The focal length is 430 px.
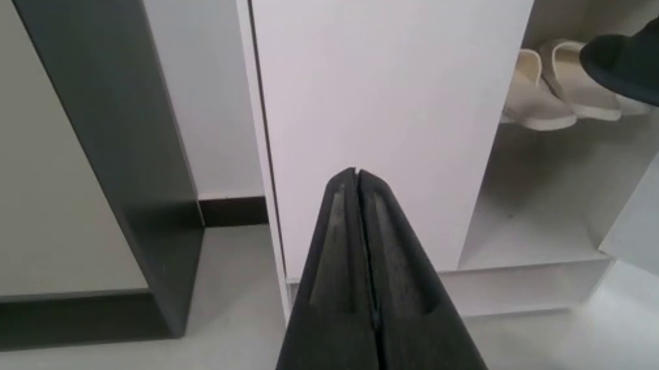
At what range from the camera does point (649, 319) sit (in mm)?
643

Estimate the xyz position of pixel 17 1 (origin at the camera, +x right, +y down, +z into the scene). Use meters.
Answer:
(-0.232, -0.136, 0.316)

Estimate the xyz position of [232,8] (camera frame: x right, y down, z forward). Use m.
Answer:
(-0.128, -0.235, 0.573)

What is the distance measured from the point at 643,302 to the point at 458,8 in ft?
1.954

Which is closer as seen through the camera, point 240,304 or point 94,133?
point 94,133

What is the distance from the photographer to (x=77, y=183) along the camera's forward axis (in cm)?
42.2

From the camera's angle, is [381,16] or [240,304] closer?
[381,16]

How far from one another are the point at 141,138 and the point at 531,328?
61.4cm

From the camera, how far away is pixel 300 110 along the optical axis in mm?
389

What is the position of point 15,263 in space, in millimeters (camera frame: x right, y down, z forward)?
(-369, 93, 487)

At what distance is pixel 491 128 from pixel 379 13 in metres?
0.161

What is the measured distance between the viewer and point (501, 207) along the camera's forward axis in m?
0.640

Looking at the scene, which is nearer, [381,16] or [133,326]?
[381,16]

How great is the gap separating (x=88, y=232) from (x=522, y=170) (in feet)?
2.071

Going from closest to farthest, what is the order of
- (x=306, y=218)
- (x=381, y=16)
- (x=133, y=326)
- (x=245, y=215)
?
(x=381, y=16) → (x=306, y=218) → (x=133, y=326) → (x=245, y=215)

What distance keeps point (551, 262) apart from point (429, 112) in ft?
1.031

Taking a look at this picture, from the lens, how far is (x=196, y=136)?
0.688 meters

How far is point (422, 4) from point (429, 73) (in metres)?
0.059

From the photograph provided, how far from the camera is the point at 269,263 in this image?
2.404ft

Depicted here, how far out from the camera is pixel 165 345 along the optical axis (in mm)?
611

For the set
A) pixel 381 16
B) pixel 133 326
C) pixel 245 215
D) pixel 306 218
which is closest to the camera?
pixel 381 16

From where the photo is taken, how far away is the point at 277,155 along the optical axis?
42.0cm

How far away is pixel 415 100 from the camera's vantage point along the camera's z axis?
1.283 ft
